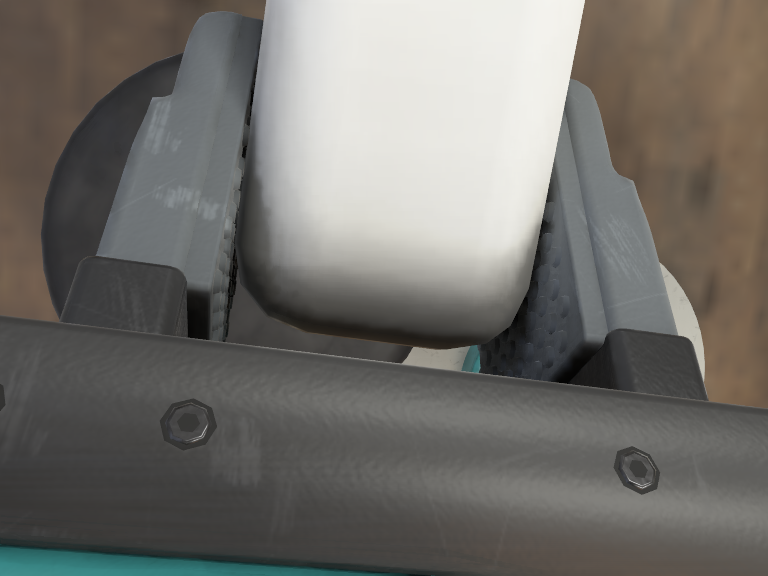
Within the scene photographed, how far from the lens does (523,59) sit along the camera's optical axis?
0.090 metres

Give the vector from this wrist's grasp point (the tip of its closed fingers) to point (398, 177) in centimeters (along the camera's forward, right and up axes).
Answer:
(-3.8, 0.2, -1.4)

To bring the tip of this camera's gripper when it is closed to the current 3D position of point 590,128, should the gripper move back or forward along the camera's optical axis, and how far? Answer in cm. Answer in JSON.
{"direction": "back", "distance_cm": 1.9}

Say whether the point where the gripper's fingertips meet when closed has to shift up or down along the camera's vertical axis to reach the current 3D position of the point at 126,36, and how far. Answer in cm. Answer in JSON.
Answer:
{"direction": "up", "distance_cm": 34.4}

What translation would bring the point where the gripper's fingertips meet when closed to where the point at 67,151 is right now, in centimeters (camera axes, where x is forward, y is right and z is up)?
(41.3, -24.3, 7.7)

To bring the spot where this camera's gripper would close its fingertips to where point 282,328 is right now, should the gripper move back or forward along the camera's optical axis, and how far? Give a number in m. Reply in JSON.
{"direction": "forward", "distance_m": 0.453}

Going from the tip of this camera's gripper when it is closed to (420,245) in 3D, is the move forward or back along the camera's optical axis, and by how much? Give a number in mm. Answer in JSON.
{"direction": "back", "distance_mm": 36}

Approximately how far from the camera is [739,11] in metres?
1.162

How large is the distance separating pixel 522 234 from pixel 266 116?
0.124 feet

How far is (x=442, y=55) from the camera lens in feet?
0.290

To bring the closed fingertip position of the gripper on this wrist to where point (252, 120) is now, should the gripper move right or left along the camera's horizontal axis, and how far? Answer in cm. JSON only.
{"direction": "left", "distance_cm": 1.8}

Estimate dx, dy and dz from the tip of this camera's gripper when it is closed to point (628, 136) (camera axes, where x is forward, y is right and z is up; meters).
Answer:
(1.045, 0.408, 0.224)

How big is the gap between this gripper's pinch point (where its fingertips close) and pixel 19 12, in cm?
109.7

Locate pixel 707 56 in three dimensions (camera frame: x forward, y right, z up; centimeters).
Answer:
(116.8, 53.7, 38.4)

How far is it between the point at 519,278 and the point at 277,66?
0.043 metres

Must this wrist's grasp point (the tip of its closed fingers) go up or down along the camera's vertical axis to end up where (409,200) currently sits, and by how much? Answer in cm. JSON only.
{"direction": "down", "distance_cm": 1.7}

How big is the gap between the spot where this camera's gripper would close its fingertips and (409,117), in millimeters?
40

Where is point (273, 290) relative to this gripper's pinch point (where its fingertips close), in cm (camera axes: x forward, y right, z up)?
(-3.5, -1.4, -2.9)

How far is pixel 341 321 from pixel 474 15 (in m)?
0.043

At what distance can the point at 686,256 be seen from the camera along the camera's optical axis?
1225mm
